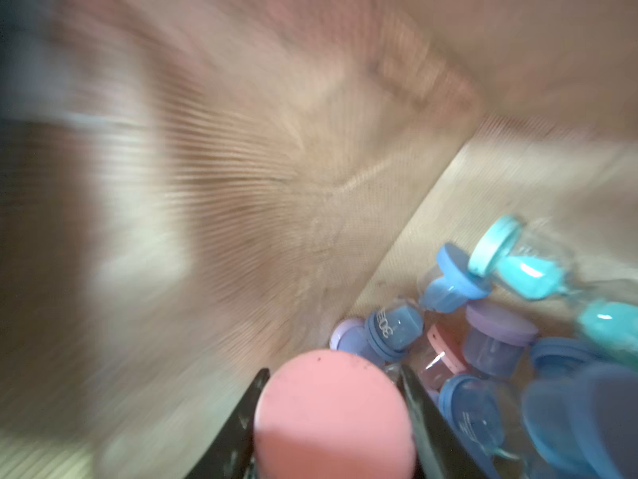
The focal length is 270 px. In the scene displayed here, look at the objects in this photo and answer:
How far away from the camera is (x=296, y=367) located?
0.08m

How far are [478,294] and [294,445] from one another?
0.16m

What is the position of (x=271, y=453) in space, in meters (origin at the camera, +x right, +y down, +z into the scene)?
(-0.011, 0.046, 0.063)

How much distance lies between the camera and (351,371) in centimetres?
8.2

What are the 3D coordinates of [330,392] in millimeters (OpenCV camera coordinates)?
(3, 40, 77)

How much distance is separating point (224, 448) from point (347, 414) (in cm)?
3.1

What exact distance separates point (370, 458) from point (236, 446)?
0.03m

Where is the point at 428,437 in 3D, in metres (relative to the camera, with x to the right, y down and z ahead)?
(0.025, 0.042, 0.061)

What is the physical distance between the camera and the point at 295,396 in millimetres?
77

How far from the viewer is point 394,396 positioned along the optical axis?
0.08 m

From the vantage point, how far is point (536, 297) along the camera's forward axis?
0.545 feet

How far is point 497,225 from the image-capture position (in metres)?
0.17

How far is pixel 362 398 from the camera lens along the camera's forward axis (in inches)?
3.02

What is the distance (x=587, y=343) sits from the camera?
0.15 metres

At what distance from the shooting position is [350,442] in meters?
0.07
